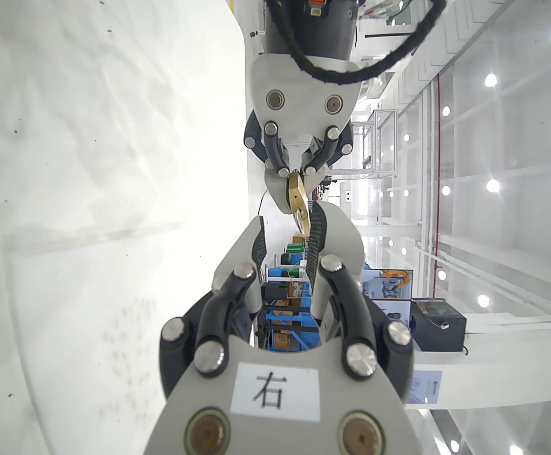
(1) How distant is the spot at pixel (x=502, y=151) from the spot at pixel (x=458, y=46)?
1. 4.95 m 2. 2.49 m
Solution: 2. 2.49 m
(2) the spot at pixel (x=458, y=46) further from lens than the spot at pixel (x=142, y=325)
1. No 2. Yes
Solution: 2. Yes
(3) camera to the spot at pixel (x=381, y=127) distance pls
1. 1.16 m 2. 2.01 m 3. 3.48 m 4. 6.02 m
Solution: 3. 3.48 m
